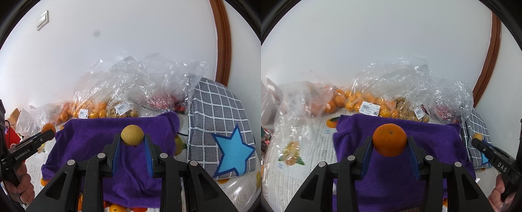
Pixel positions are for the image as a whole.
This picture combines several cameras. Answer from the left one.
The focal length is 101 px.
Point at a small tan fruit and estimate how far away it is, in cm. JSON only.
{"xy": [132, 135], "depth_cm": 11.1}
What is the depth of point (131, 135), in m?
0.11
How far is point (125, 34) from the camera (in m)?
0.29
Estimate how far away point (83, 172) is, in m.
0.06
